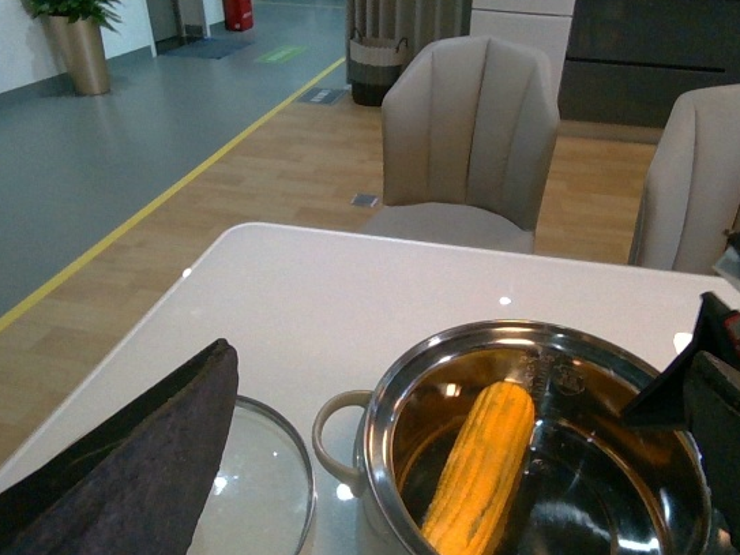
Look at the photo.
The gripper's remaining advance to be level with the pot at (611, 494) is 0.191 metres.
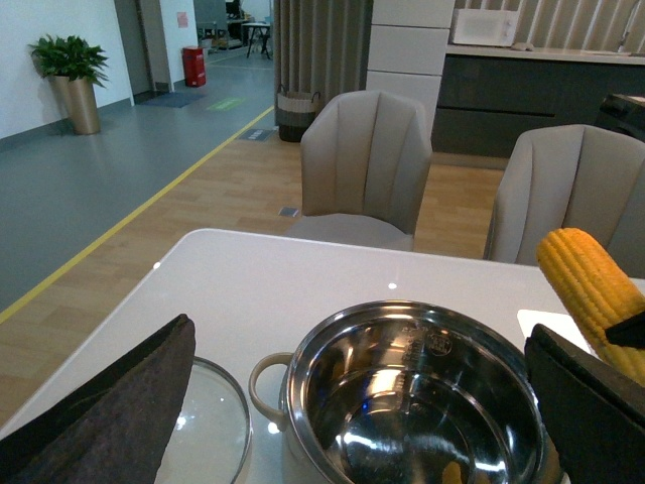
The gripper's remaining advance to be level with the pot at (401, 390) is 0.237 metres.
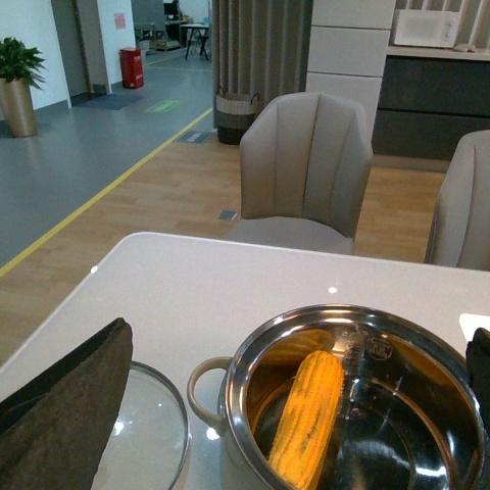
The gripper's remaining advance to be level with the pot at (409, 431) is 0.194 metres.
